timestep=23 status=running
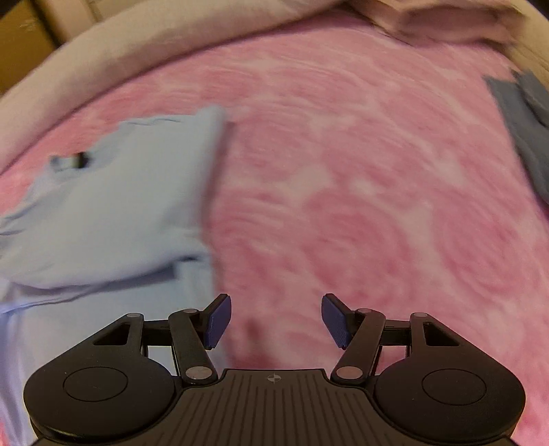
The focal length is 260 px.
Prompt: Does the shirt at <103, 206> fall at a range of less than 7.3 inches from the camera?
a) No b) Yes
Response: a

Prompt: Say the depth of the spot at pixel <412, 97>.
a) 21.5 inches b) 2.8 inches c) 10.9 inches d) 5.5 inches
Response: c

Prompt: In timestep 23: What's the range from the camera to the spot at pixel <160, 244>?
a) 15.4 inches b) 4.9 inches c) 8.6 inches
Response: c

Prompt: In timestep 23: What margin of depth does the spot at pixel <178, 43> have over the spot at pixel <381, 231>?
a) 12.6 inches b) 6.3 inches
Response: b

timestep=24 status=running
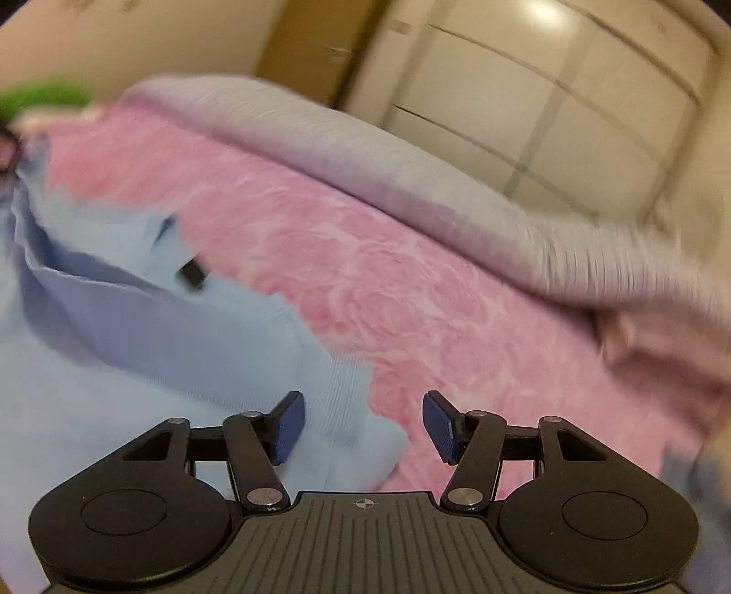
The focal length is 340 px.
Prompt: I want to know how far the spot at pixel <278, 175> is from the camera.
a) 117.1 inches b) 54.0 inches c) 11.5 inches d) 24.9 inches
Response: d

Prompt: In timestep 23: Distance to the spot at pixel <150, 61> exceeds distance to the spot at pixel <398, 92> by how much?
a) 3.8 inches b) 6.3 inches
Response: a

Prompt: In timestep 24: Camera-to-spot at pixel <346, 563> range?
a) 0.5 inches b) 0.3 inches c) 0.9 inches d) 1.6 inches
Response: d

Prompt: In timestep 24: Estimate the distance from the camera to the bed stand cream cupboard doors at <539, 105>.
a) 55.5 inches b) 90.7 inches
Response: a

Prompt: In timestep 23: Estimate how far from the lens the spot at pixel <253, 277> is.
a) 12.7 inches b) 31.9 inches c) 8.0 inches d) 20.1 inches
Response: c

